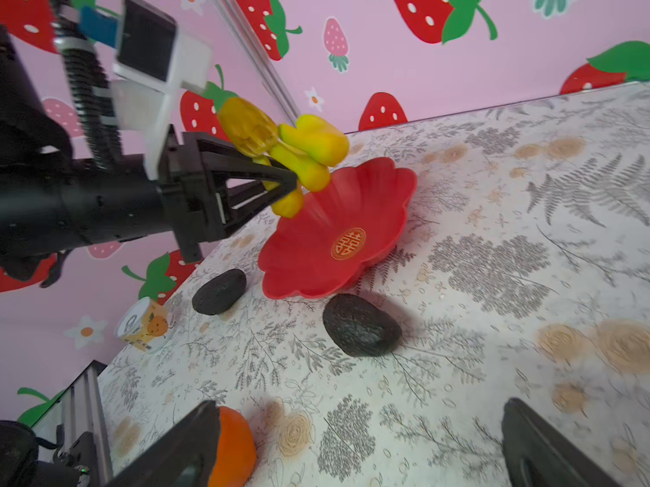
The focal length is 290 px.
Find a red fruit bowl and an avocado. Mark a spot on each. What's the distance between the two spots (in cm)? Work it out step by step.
Red fruit bowl: pixel (318, 252), depth ≈ 45.9 cm
Avocado: pixel (364, 331), depth ≈ 27.2 cm
Difference in the image plane ≈ 9.8 cm
Depth difference = 45.9 − 27.2 = 18.7 cm
Distance = √(difference in the image plane² + depth difference²) = √(9.8² + 18.7²) = 21.1 cm
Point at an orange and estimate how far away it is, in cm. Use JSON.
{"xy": [235, 446], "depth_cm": 26.9}
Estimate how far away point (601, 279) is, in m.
0.241
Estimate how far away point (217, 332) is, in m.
0.465
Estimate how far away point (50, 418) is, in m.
0.552
